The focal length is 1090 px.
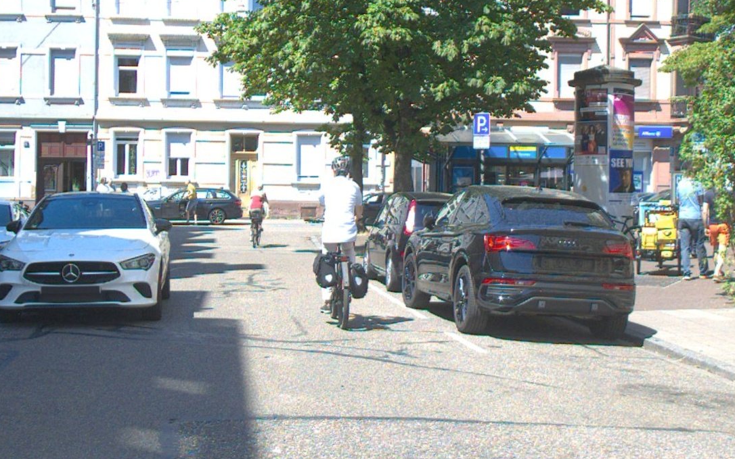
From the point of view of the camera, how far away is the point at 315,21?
936 inches

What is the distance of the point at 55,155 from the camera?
49.2 meters

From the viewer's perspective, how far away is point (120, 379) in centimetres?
843

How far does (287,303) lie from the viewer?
14829 millimetres

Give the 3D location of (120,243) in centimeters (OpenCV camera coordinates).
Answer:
(-275, 14, 1206)

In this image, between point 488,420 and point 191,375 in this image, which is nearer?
point 488,420

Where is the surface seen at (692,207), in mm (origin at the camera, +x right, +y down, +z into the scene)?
(5468, -351, 18730)

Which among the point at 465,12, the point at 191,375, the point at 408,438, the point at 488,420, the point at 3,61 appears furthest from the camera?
the point at 3,61

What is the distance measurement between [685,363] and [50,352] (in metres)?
6.06

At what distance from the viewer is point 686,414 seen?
8.07 metres

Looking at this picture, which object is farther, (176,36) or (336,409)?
(176,36)

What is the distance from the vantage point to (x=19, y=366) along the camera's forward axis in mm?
9187

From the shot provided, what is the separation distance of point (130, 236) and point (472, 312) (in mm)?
3947

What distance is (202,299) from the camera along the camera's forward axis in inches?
596

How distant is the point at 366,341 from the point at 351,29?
11.8 m

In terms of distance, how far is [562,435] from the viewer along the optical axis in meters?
7.12

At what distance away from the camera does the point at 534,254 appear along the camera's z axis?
464 inches

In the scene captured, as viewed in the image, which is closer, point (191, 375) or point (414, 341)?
point (191, 375)

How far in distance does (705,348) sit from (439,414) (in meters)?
4.81

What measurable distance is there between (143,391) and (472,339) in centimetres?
456

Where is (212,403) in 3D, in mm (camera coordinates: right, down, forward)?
(-1080, 1149, 7584)

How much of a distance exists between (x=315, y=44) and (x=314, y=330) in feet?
36.4

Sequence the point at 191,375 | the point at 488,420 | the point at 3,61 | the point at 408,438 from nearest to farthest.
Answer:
the point at 408,438, the point at 488,420, the point at 191,375, the point at 3,61
